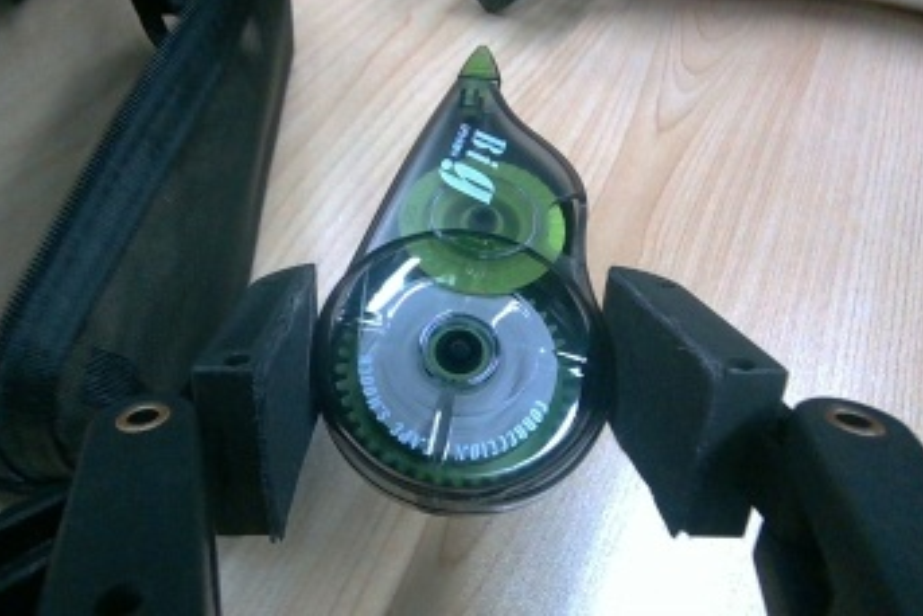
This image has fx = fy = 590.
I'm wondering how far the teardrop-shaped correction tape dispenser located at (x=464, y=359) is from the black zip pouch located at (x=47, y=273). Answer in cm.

Approx. 7.8 centimetres

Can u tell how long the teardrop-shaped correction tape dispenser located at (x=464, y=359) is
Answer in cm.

Approx. 6.6 centimetres

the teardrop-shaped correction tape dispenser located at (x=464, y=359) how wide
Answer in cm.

Approx. 4.6 centimetres

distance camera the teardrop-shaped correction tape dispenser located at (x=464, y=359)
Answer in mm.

Approx. 93 millimetres

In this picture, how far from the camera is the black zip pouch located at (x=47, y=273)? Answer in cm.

Approx. 10.7 centimetres

